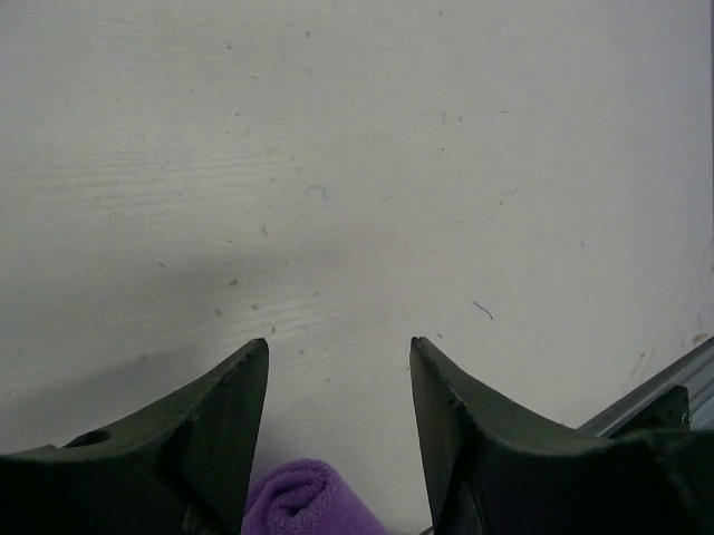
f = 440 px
The estimated depth of the spot at pixel (77, 231) from the camera is 6.8 inches.
The distance between the camera and the spot at pixel (649, 321) comes out to 17.9 inches.
Looking at the spot at pixel (245, 436) and the spot at pixel (109, 295), the one further back is the spot at pixel (109, 295).
